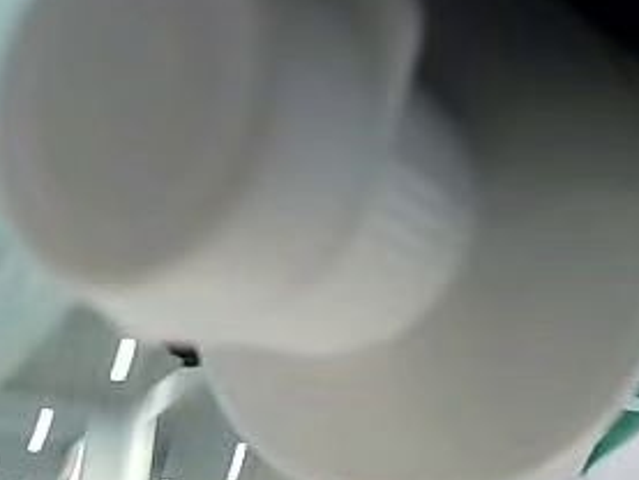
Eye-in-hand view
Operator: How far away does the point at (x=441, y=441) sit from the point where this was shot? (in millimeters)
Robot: ~74 millimeters
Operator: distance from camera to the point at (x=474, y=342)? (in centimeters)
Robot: ~7.3 centimeters
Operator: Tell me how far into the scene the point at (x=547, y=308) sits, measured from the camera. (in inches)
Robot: ~2.7 inches
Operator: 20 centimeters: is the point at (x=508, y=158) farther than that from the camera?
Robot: no
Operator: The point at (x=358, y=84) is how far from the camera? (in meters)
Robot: ~0.059 meters
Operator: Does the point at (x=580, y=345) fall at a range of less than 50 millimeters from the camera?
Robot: no
